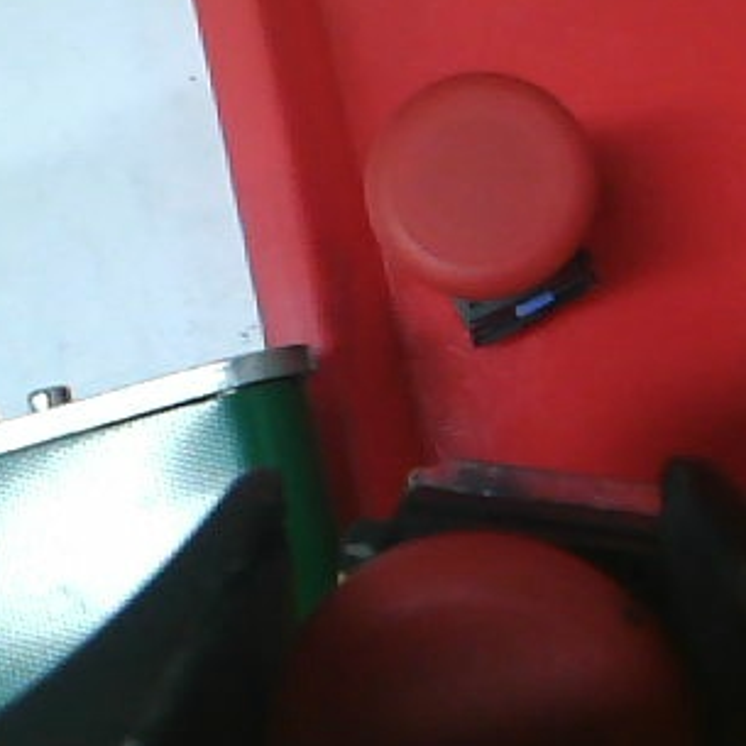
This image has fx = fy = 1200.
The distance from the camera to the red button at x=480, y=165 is 197mm.
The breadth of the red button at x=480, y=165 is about 37mm.
